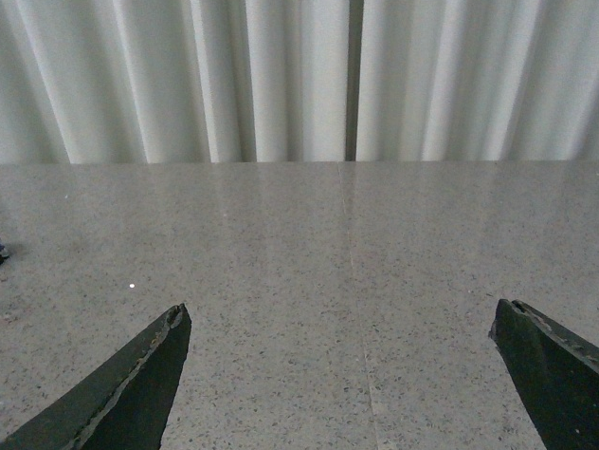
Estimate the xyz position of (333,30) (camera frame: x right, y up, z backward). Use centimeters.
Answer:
(5.2, 29.9, -58.3)

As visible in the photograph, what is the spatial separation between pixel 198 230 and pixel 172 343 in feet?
1.271

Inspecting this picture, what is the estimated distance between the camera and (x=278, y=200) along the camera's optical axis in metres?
0.534

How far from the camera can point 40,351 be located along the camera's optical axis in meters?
0.298

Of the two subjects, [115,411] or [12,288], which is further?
[12,288]

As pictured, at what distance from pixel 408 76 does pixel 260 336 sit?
51.6 centimetres

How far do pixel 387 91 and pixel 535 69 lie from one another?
245 mm

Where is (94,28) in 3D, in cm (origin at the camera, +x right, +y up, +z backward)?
(-33.5, 31.9, -61.4)

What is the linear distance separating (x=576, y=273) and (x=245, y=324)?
1.103 ft

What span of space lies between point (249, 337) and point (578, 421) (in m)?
0.260

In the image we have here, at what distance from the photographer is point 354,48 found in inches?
24.18

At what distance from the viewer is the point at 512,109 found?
0.628m

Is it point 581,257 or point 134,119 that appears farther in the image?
point 134,119

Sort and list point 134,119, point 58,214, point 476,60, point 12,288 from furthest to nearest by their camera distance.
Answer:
point 134,119
point 476,60
point 58,214
point 12,288

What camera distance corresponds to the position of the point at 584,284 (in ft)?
1.205

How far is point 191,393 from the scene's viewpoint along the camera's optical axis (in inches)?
10.40

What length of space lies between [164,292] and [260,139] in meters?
0.394

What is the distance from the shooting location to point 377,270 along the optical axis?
388 millimetres

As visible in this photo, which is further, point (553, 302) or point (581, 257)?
point (581, 257)

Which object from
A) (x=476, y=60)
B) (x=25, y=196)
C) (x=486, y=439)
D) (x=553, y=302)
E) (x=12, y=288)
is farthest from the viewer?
(x=476, y=60)

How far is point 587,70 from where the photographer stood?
0.606 m

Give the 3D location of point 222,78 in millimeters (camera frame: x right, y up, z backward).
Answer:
(-129, 245, -632)

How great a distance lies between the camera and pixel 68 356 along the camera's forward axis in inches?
11.53
